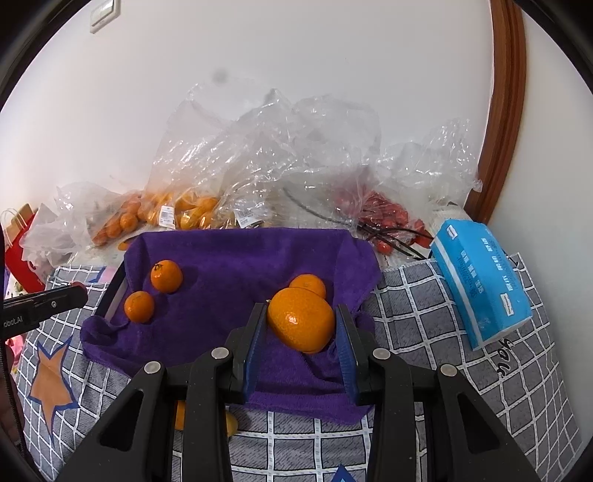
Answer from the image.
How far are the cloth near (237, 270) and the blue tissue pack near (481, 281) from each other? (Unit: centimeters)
29.0cm
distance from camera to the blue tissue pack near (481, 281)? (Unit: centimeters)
18.3cm
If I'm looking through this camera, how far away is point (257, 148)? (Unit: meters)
0.280m
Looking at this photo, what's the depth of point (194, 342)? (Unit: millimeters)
215mm
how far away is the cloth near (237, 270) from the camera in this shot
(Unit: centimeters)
28.5cm
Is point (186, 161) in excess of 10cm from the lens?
Yes
